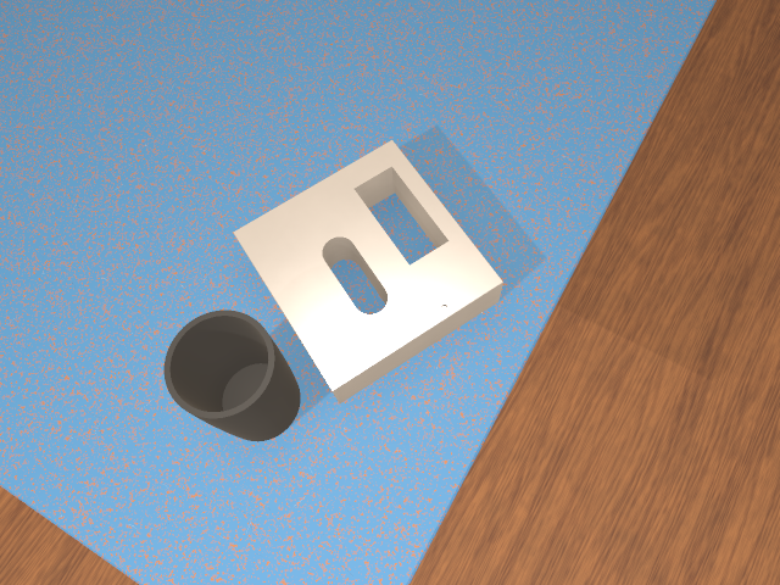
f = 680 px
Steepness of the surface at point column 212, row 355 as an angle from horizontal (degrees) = 88
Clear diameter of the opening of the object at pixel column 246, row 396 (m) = 0.076
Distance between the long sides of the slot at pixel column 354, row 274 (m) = 0.031
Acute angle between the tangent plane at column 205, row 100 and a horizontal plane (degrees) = 0
